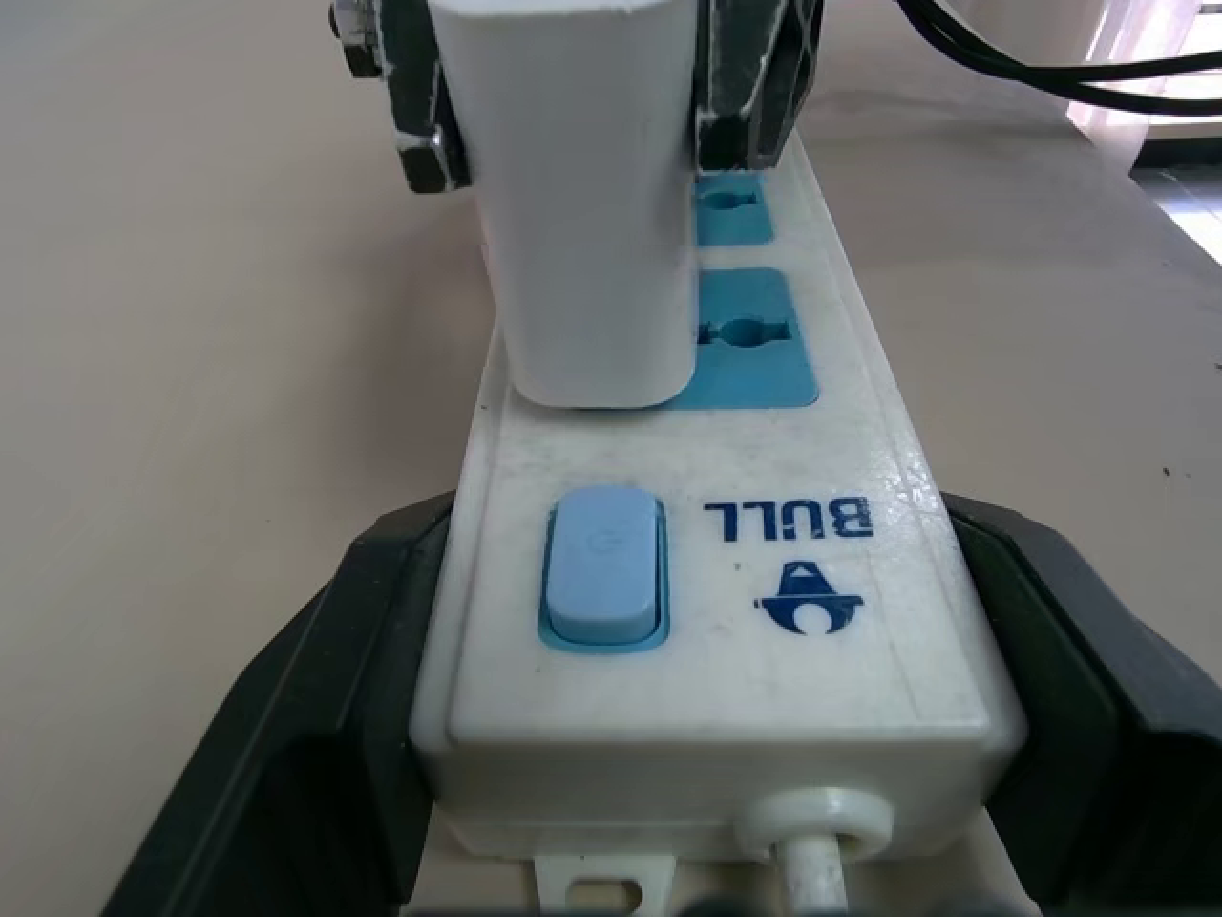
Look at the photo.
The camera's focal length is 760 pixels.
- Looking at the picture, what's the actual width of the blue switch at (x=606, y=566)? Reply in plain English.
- The physical width of the blue switch at (x=606, y=566) comes out to 1.2 cm.
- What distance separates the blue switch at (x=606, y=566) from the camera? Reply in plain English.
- The blue switch at (x=606, y=566) appears at a camera distance of 7.5 cm.
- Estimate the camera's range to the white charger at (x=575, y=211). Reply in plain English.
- The white charger at (x=575, y=211) has a depth from the camera of 7.4 cm.
